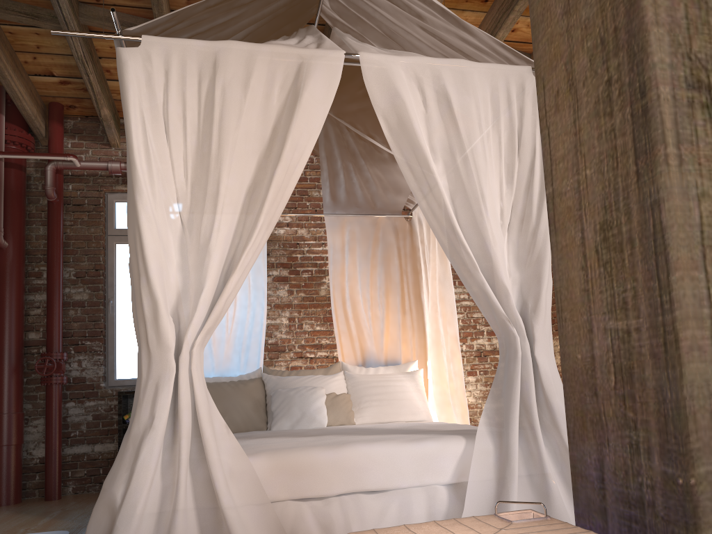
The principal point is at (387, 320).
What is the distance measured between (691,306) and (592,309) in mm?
178

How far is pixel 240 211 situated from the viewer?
93.5 inches

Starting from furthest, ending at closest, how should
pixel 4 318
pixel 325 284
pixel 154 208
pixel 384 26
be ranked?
pixel 325 284
pixel 4 318
pixel 384 26
pixel 154 208

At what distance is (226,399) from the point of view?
4.08 m

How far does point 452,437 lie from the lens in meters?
2.62

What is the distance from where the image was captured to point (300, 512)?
92.1 inches

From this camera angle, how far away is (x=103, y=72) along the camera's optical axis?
4.97 meters

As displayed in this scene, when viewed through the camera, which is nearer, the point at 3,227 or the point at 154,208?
the point at 154,208

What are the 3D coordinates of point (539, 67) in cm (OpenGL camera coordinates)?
(26, 43, -105)

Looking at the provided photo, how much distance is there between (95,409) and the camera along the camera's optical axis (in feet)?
17.5

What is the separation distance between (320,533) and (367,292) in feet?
8.55

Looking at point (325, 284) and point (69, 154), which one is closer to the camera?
point (69, 154)

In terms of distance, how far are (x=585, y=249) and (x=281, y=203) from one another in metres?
1.71

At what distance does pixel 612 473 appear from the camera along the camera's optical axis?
2.87 ft

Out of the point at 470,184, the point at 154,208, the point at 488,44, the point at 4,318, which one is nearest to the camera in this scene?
the point at 154,208

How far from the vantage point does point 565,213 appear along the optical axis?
0.98m

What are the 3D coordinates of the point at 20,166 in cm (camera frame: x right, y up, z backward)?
(-311, 130, -520)

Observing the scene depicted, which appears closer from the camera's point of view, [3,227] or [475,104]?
[475,104]

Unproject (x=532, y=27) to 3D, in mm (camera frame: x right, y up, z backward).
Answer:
(251, 509, -1066)

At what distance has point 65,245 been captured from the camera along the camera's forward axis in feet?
17.8

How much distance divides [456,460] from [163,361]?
1227mm

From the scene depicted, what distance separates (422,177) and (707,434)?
6.46ft

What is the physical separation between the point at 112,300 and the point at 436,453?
13.4 ft
